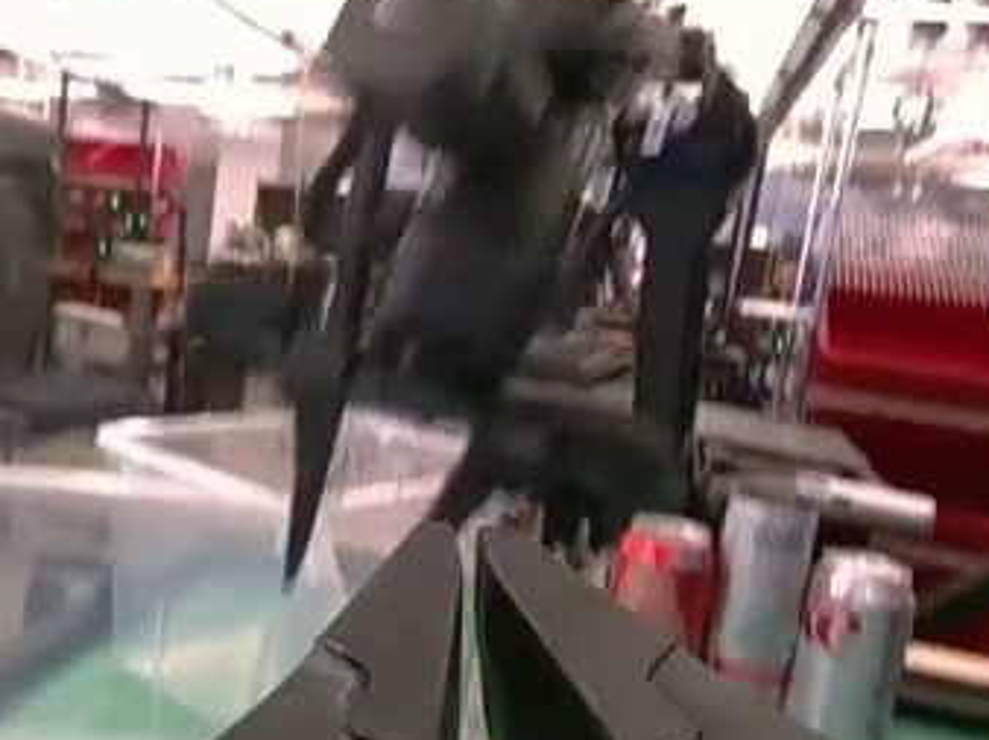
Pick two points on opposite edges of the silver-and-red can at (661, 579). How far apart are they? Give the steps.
True size ≈ 7.2 cm
Edge pixels: (609, 567), (717, 593)
Size in pixels = √((717 − 609)² + (593 − 567)²) = 111 px
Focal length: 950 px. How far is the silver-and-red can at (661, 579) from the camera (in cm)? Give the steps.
Distance = focal length × true size ÷ size in pixels = 950 × 7.2 ÷ 111 = 61.6 cm
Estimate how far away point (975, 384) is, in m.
2.223
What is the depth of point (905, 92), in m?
2.975
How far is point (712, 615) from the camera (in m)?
0.643
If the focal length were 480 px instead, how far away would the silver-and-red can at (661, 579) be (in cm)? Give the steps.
Distance = focal length × true size ÷ size in pixels = 480 × 7.2 ÷ 111 = 31.1 cm
